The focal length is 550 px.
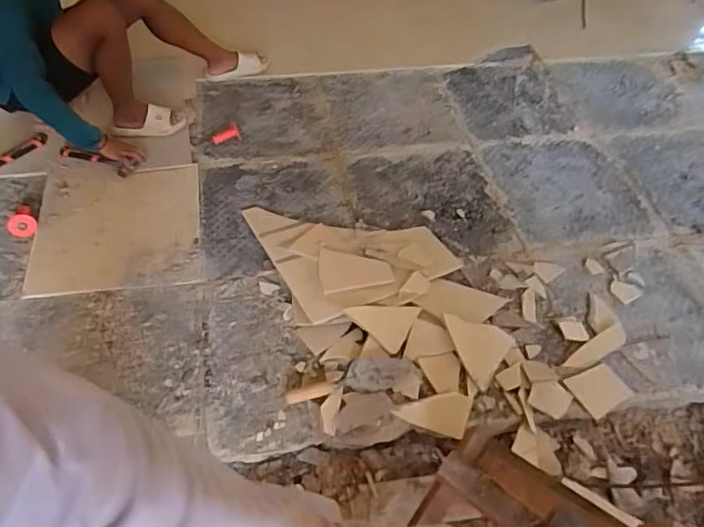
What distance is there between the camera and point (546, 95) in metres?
2.209

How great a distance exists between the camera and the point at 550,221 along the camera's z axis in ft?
6.024

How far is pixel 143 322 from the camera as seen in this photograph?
145.4 centimetres

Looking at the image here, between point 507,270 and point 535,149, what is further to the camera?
point 535,149

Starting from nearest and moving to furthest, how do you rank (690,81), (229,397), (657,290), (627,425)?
(229,397), (627,425), (657,290), (690,81)

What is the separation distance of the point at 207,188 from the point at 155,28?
0.700 meters

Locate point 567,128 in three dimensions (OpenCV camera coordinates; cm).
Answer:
(79.1, -51.2, 210.0)

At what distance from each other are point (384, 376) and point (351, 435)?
0.555 feet

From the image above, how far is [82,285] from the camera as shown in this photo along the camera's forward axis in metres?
1.493

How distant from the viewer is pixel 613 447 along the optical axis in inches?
58.33

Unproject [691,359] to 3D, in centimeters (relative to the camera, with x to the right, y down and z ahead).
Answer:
(87.9, 24.3, 156.5)

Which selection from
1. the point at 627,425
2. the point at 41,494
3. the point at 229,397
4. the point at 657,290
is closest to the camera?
the point at 41,494

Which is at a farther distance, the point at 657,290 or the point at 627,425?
the point at 657,290

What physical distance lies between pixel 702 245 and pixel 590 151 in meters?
0.460

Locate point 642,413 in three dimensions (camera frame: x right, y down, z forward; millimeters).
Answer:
(744, 383, 1545)

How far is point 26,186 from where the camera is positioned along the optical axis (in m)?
1.659

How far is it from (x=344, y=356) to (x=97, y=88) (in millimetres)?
1195

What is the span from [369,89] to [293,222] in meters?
0.783

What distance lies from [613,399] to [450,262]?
0.521 m

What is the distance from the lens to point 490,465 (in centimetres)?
114.1

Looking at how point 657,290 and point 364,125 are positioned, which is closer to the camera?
point 657,290

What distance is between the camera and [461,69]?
226.6 cm

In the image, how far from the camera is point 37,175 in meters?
1.673
